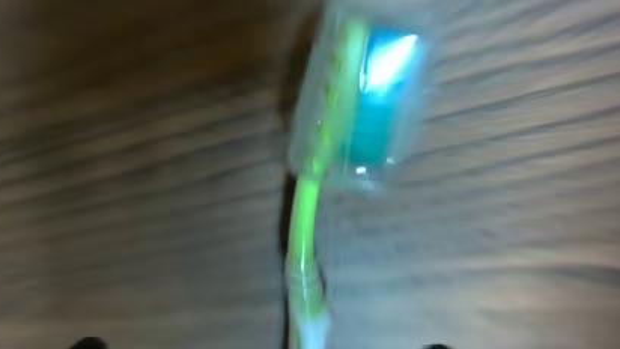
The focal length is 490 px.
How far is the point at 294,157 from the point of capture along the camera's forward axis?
11.6 cm

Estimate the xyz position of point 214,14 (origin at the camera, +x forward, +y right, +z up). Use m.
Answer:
(0.105, -0.021, 0.034)

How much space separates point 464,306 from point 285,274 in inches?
2.01

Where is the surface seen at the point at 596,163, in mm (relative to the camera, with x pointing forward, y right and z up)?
(124, 69, 3)

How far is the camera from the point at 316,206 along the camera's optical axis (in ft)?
0.403

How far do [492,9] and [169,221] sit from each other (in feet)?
0.295

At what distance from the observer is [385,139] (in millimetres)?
108

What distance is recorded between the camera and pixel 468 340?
0.144 m

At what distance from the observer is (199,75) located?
0.109m

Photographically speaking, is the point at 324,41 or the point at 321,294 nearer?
the point at 324,41

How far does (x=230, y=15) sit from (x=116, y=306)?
85mm

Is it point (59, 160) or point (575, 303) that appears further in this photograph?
point (575, 303)

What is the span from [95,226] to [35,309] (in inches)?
1.37

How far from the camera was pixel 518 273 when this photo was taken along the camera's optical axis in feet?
0.445

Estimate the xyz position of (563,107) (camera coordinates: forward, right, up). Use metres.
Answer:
(0.118, 0.058, 0.015)

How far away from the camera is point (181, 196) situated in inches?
4.75

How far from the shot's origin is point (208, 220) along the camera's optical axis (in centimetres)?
12.4

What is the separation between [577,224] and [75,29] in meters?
0.130

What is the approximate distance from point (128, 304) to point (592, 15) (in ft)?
0.438

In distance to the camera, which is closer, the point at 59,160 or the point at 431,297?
the point at 59,160

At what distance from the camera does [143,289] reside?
0.131 m
